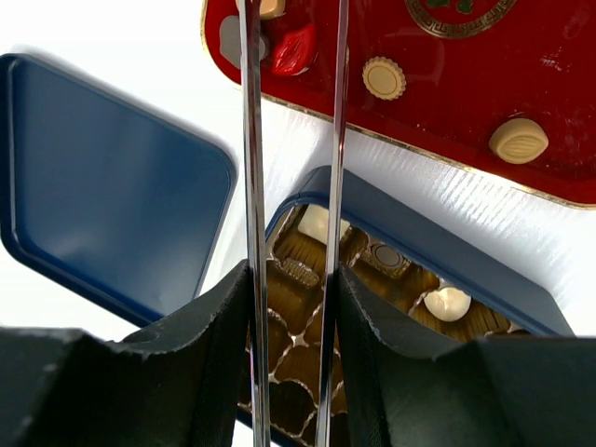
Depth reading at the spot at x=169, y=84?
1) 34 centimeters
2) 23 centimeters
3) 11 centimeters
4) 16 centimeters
2
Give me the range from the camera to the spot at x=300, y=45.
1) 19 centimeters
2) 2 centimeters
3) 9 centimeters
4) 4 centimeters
1
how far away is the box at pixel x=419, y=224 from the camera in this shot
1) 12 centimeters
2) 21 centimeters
2
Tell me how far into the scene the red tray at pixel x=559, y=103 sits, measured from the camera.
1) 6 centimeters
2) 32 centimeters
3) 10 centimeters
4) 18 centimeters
4
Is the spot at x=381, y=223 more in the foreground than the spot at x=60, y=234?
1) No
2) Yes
2
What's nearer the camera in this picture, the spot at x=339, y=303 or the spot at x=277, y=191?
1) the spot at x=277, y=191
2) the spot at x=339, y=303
2
